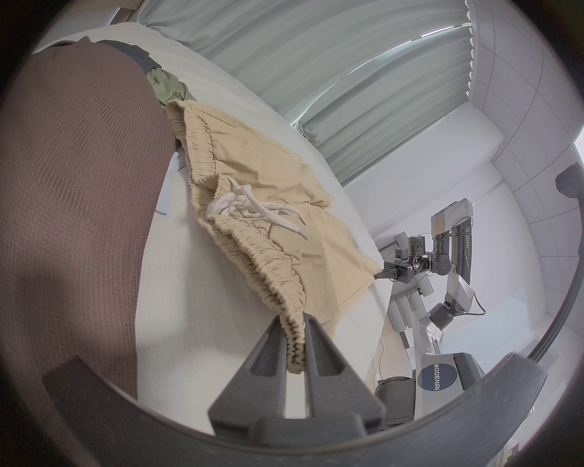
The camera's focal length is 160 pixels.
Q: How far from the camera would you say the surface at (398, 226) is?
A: 217.8 centimeters
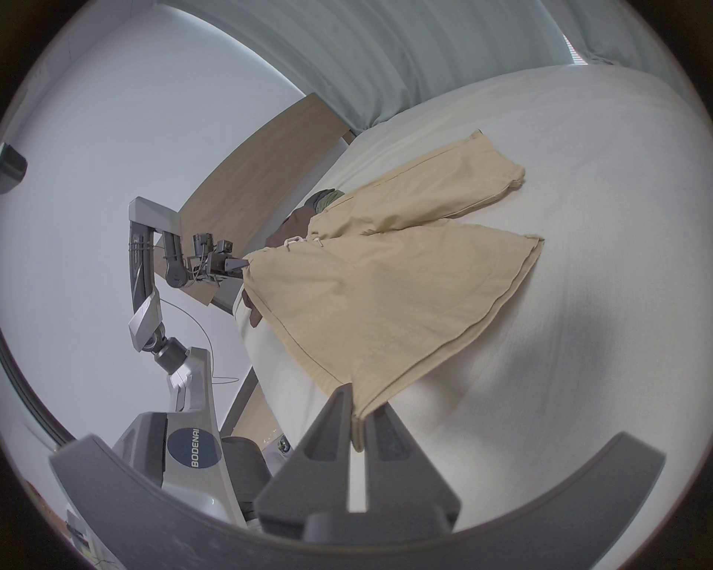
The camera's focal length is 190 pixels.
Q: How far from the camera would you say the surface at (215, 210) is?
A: 81.3 centimeters
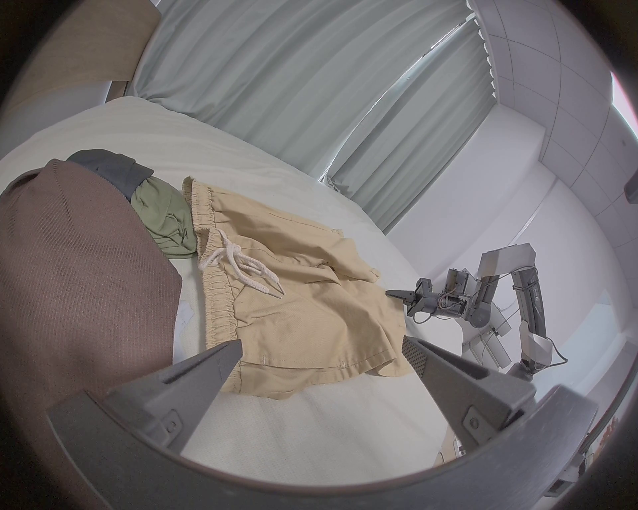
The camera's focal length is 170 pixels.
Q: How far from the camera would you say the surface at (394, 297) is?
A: 43.3 centimeters
